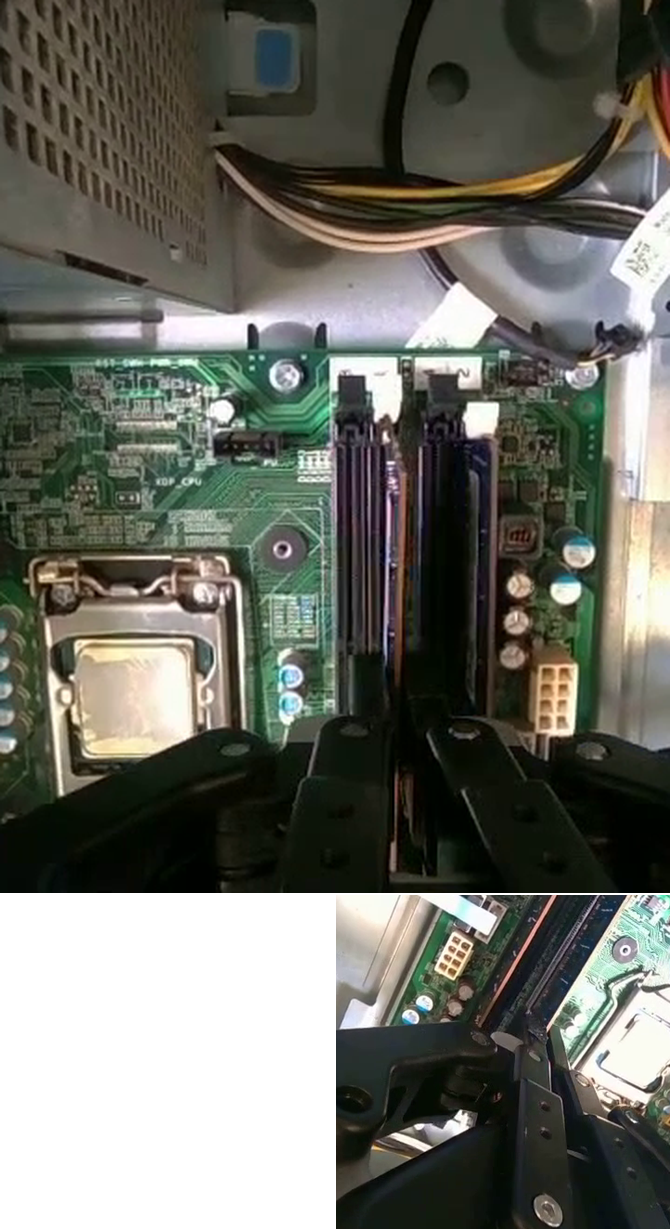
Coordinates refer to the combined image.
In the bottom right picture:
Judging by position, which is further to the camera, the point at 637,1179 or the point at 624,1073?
the point at 624,1073

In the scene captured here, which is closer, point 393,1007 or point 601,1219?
point 601,1219

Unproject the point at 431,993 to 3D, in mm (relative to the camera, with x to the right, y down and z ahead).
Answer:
(-33, -32, 173)

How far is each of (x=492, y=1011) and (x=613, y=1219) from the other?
10.7 centimetres

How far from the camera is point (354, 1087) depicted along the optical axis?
73 millimetres

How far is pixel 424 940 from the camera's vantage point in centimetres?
17.5

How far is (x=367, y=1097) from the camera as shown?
73 millimetres

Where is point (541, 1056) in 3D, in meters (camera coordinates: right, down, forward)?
(0.013, -0.002, 0.126)

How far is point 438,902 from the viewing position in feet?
0.467

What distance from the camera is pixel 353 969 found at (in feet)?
0.618

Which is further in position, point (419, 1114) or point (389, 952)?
point (389, 952)

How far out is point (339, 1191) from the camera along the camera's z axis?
65 millimetres

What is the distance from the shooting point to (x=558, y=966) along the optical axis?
0.520ft

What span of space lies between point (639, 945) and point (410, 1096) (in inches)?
5.09

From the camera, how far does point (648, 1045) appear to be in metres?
0.185

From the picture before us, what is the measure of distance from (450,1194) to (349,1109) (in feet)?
0.082

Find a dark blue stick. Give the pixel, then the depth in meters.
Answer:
(597, 911), 0.149 meters

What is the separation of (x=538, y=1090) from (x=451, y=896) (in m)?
0.087
